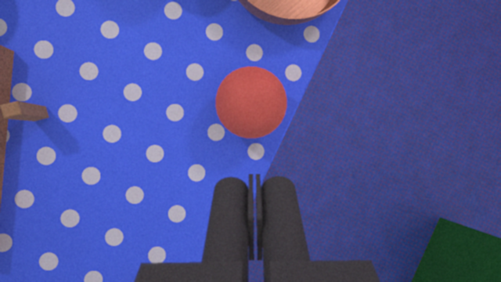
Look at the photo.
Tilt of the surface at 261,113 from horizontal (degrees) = 24 degrees
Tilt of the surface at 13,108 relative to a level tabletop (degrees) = 1 degree
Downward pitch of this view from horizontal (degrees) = 83 degrees
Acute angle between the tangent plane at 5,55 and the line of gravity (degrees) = 0 degrees
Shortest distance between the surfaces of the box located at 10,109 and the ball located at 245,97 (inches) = 6.2 inches
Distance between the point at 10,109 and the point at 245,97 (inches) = 7.4 inches
